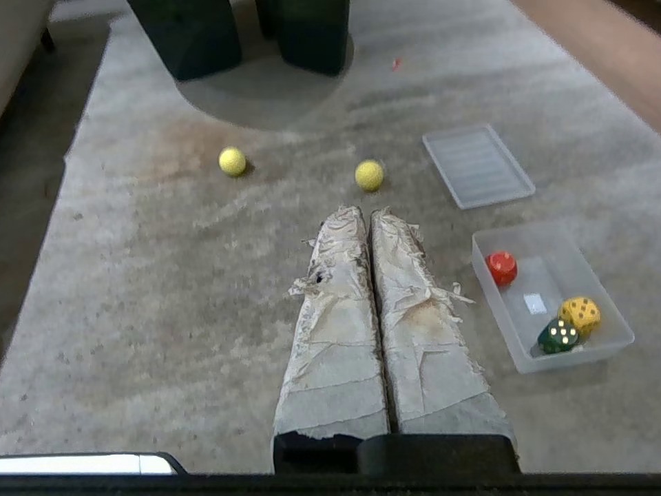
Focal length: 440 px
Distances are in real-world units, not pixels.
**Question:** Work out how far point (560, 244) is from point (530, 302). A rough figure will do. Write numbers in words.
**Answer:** Fourteen centimetres.

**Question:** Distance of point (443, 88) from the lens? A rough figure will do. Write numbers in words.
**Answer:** One hundred thirty-one centimetres.

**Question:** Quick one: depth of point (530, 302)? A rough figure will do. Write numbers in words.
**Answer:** Eighty-four centimetres.

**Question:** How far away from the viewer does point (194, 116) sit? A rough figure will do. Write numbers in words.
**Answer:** One hundred thirty-three centimetres.

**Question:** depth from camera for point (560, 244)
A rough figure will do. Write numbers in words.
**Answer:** Eighty-seven centimetres.

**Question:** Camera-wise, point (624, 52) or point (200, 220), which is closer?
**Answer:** Point (200, 220).

